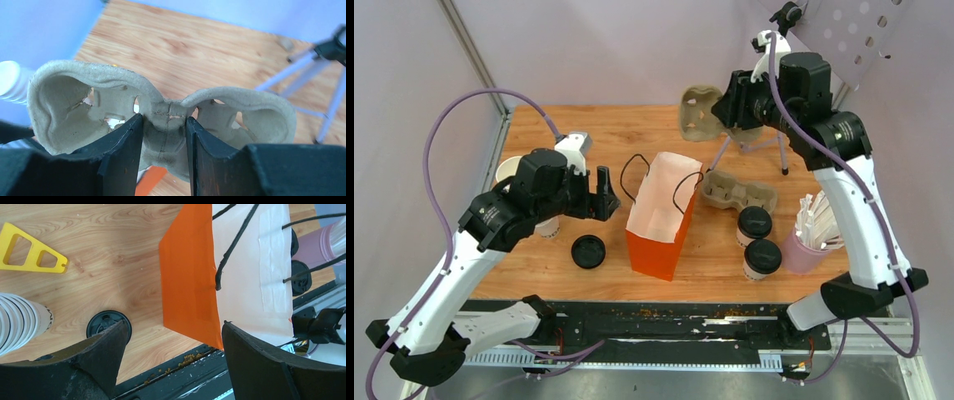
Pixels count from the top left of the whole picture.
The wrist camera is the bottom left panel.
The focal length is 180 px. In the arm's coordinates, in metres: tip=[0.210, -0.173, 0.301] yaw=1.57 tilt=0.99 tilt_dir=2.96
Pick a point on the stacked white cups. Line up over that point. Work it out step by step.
Stacked white cups: at (22, 324)
Going straight down, the gripper lands at: (141, 319)
Gap right in the image ≈ -0.173 m
Gap up in the image ≈ -0.006 m
Image right, in the arm's axes = (cos(yaw), sin(yaw)) = (cos(1.57), sin(1.57)) = (0.001, 1.000)
Image up, in the arm's axes = (-sin(yaw), cos(yaw)) = (-1.000, 0.001)
Move = gap right · image right + gap up · image up = -0.173 · (0.001, 1.000) + (-0.006) · (-1.000, 0.001) = (0.006, -0.173) m
Goal = tip + move = (0.210, -0.173) + (0.006, -0.173) = (0.216, -0.346) m
Distance to move = √(0.006² + (-0.173)²) = 0.173 m
Lined up already (within 0.02 m)? 0.173 ≥ 0.02, so no
